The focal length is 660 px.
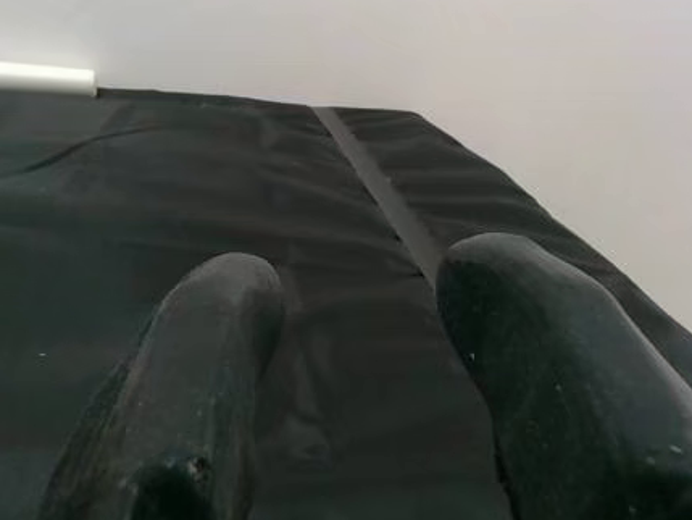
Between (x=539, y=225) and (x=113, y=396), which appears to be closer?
(x=113, y=396)

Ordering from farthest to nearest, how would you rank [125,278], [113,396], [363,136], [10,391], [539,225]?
[363,136]
[539,225]
[125,278]
[10,391]
[113,396]

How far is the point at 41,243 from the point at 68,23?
0.29 m

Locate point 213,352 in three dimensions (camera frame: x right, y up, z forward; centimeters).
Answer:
(-1.4, -0.9, 6.7)

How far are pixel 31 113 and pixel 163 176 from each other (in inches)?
5.86

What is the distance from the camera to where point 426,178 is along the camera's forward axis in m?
0.46

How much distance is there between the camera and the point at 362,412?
0.679 ft

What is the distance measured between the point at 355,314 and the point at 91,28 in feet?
1.24

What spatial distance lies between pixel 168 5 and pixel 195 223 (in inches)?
10.52

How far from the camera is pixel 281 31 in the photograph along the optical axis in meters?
0.53

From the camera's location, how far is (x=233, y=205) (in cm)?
35.4

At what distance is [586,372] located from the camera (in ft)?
0.22

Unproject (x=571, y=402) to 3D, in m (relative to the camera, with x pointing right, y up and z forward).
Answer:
(0.022, -0.014, 0.066)

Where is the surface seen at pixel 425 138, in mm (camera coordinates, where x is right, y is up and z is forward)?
(66, 104, 551)

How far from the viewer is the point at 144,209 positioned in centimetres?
33.1

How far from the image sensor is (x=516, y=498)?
8.0 cm

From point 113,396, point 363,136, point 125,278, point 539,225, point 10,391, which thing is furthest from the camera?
point 363,136

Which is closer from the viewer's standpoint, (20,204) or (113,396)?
(113,396)

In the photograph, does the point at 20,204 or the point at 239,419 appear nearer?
the point at 239,419

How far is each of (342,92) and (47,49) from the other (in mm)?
247

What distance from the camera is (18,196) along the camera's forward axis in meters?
0.32

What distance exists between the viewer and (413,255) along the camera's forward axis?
32.5 centimetres
